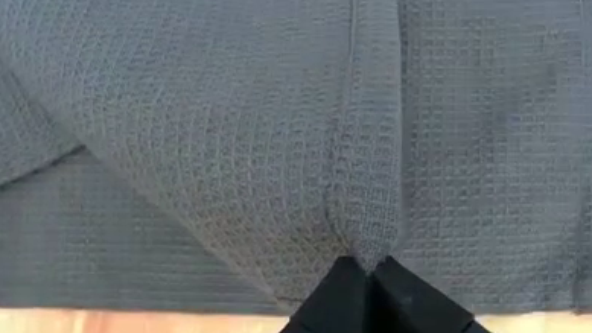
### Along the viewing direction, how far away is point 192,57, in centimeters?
15.2 cm.

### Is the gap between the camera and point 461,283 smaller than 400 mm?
Yes.

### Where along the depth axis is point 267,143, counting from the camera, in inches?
5.5 in.

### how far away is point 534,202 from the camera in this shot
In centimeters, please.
15.6 cm.

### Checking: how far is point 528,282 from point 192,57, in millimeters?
128 mm.

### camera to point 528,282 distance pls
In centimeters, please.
15.5 cm.

